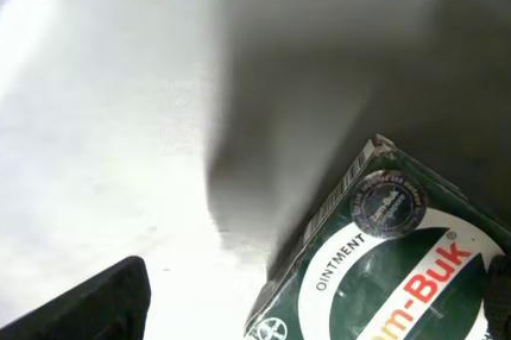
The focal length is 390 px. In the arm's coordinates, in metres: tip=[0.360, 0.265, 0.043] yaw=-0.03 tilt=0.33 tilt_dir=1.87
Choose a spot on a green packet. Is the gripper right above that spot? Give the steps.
Green packet: at (404, 274)
Spot straight below the gripper: (307, 279)
Error right in the image: about 0.024 m
Error up in the image: about 0.004 m
Image right, in the arm's axes = (cos(yaw), sin(yaw)) = (cos(-0.03), sin(-0.03)) = (1.000, -0.030)
Image up, in the arm's axes = (-sin(yaw), cos(yaw)) = (0.030, 1.000)
Move = error right * image right + error up * image up = 0.024 * (1.000, -0.030) + 0.004 * (0.030, 1.000) = (0.024, 0.003) m
Target = tip + move = (0.360, 0.265) + (0.024, 0.003) = (0.384, 0.268) m
Length of the move = sqrt(0.024^2 + 0.003^2) = 0.024 m
Lined up (within 0.02 m)? 0.024 >= 0.02, so no
